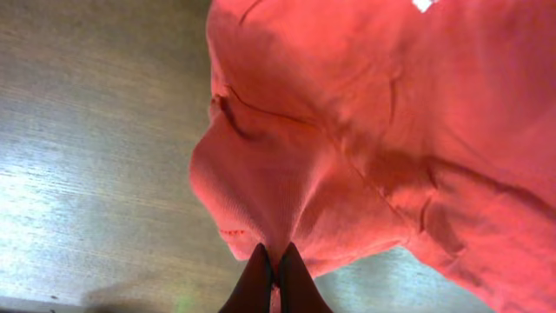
- depth to the point at <91, 197>: 24.9 cm
- distance from camera to the point at <462, 120>: 27.0 cm
- the point at <530, 199> z-depth: 29.6 cm
- the point at <252, 282> depth estimate: 6.7 cm
- the point at <432, 33> depth value: 24.5 cm
- real distance the point at <462, 120> to the point at <496, 107>: 3.4 cm
- estimated depth of the point at <496, 107>: 26.8 cm
